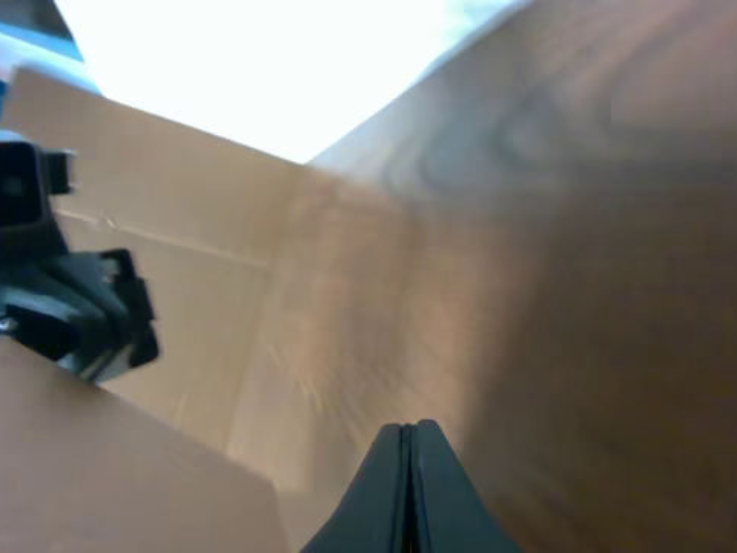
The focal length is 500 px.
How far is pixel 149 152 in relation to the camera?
956 mm

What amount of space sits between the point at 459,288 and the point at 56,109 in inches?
35.87

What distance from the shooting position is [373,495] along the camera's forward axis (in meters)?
0.066

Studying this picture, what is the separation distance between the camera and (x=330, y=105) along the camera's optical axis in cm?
68.8

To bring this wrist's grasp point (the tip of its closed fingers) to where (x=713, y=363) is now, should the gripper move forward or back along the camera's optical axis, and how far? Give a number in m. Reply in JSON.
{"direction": "forward", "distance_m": 0.063}

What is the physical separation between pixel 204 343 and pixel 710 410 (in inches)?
36.94

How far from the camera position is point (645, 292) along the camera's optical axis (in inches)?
7.43

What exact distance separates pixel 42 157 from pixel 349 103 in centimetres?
46.0

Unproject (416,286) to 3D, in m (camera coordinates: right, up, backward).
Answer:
(0.038, -0.008, -0.382)

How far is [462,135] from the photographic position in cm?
37.0

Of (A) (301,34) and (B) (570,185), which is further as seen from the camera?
(A) (301,34)

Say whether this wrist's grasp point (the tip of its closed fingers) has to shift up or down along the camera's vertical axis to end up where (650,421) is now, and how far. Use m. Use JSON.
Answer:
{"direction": "down", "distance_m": 0.019}

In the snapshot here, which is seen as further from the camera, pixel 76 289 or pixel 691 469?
pixel 76 289

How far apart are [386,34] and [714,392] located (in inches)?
17.59

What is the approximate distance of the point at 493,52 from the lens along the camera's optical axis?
13.95 inches

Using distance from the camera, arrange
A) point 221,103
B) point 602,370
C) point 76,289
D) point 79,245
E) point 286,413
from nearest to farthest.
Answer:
point 602,370 → point 76,289 → point 286,413 → point 221,103 → point 79,245

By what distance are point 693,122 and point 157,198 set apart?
0.938 meters

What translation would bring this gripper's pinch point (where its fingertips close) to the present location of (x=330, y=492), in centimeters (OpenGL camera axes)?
(-4.0, -15.6, -34.9)

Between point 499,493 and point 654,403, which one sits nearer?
point 654,403

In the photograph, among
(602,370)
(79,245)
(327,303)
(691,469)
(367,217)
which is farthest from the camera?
(79,245)

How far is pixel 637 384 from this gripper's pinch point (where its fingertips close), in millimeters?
130

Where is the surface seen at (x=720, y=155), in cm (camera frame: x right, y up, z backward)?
(13.0, 4.4, -17.2)

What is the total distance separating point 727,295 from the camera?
15.8 centimetres

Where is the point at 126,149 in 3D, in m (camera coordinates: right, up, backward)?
(-0.441, 0.233, -0.948)

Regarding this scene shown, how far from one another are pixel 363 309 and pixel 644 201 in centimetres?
31.0

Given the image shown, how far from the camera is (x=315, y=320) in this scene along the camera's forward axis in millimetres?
619

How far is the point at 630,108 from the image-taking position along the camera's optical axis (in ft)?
0.717
